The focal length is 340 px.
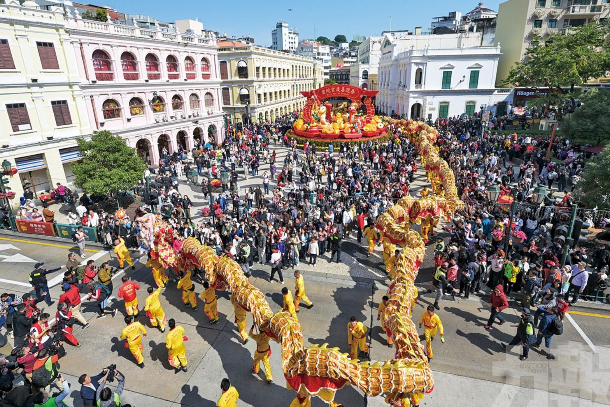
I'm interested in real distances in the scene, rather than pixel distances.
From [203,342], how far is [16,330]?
4.83 meters

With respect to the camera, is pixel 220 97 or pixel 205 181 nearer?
pixel 205 181

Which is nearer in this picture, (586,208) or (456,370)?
(456,370)

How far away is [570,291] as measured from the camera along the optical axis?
37.1ft

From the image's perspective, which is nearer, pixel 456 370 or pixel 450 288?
pixel 456 370

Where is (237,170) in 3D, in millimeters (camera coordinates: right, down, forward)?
(-5464, -2648, 27704)

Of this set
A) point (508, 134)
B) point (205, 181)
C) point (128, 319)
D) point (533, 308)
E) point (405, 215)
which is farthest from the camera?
point (508, 134)

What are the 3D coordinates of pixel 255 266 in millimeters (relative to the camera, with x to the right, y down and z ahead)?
(-2063, 2578, 14134)

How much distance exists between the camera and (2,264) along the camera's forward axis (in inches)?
561

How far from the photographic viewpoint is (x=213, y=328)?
10.5 meters

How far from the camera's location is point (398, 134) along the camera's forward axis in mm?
35735

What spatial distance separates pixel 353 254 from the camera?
14936mm

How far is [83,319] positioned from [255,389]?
6.03 metres

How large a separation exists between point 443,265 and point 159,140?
3038cm

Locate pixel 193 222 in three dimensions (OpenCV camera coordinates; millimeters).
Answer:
(-6083, 1018, 18742)

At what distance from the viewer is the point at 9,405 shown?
22.5 ft

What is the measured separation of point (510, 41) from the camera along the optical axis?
47477 mm

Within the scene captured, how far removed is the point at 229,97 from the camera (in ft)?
161

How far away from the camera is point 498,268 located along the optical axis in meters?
11.5

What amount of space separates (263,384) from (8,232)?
16.8 metres

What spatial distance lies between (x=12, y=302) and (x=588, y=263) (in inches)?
766

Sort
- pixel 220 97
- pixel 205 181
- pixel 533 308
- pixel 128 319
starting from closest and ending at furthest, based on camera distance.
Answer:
1. pixel 128 319
2. pixel 533 308
3. pixel 205 181
4. pixel 220 97

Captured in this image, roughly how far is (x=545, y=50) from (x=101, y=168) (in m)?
40.4
